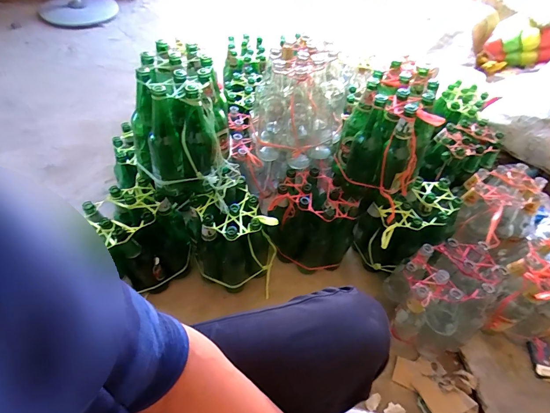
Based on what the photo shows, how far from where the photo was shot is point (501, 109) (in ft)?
4.093

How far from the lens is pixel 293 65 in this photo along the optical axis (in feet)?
2.539

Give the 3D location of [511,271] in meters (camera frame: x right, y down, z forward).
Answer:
(0.568, 0.157, 0.795)

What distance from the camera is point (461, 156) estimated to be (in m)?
0.972

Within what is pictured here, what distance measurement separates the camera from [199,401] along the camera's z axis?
1.042 ft

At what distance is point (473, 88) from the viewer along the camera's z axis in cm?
120.1

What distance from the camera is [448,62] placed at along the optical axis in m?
1.604

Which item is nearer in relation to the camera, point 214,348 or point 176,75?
point 214,348

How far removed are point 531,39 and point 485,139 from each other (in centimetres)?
87.8

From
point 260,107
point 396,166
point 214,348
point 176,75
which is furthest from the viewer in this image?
point 260,107

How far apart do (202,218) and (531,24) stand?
5.726 feet

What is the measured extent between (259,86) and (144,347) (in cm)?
72.8

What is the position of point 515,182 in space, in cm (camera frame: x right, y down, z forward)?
(68.0, -6.9, 93.8)

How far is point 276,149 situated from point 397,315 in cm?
52.1

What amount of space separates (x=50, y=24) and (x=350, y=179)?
1.787 metres

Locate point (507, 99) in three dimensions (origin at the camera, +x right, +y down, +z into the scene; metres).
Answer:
(0.868, -0.401, 1.239)

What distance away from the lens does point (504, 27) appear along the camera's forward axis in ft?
5.228

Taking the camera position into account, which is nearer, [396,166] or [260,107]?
[396,166]

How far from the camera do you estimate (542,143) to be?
1.167 m

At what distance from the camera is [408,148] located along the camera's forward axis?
73.2cm

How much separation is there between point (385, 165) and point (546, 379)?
0.687 metres

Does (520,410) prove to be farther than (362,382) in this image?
Yes

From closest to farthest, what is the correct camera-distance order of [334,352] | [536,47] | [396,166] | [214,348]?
[214,348] < [334,352] < [396,166] < [536,47]
